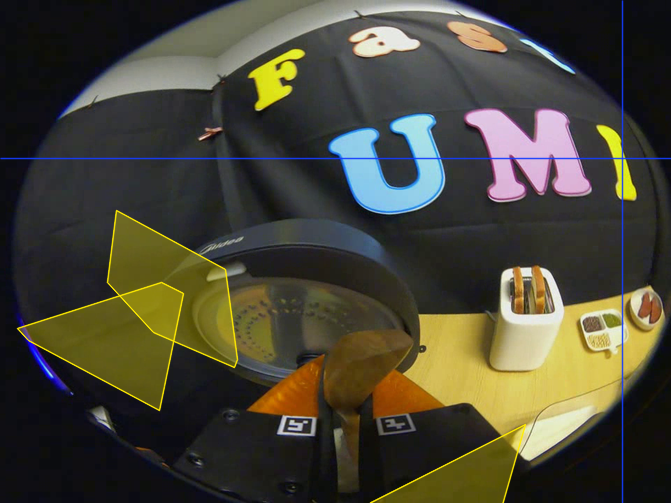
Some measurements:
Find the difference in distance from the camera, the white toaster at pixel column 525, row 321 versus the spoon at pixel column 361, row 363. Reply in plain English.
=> Close to 0.160 m.
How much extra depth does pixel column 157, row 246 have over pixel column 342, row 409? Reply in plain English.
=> by 0.656 m
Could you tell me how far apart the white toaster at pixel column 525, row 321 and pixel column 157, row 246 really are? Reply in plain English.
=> ~1.196 m
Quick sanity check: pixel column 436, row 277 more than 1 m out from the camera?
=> no
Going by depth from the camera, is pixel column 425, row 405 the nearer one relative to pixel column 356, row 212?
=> yes
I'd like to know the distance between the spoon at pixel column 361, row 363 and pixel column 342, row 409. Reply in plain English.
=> Somewhere around 0.031 m.
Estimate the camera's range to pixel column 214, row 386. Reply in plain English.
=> The camera is 0.787 m from pixel column 214, row 386.
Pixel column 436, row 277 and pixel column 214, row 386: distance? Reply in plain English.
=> Best guess: 1.133 m.
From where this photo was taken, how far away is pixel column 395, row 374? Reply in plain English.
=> It's 0.102 m away.
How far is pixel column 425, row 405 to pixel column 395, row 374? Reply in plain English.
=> Close to 0.034 m.
